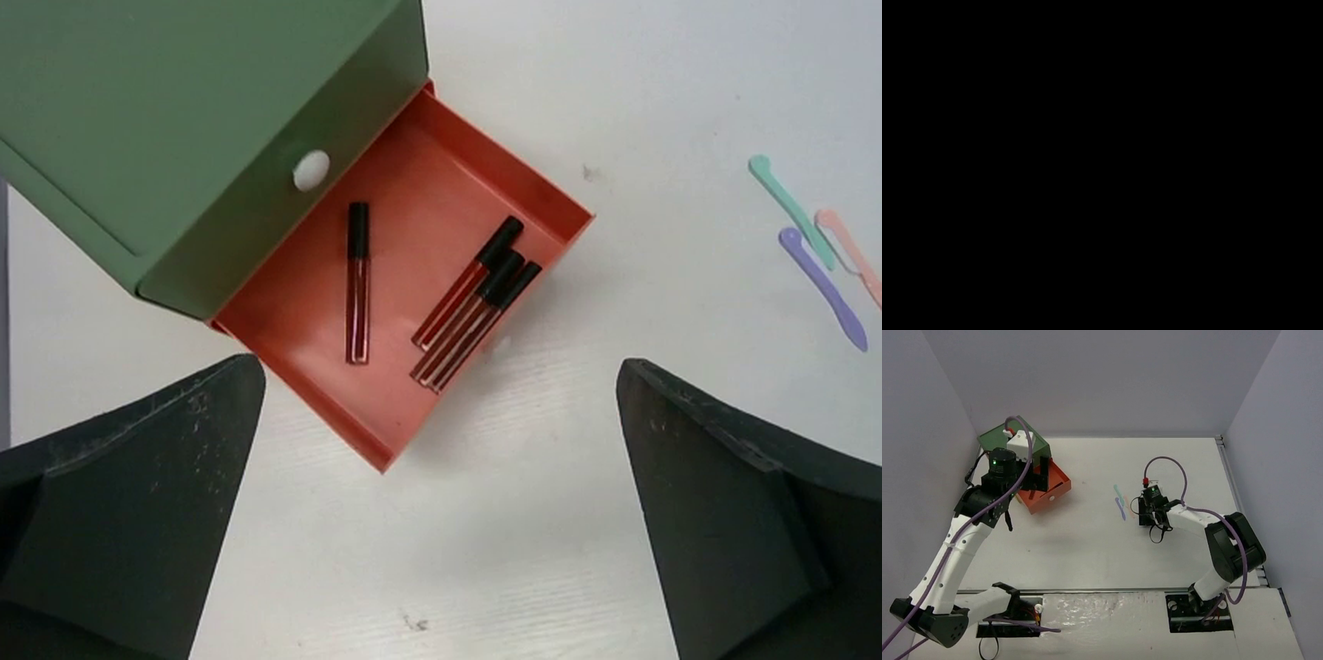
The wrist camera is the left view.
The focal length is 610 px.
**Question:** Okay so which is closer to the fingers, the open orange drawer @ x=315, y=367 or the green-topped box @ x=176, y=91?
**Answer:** The green-topped box.

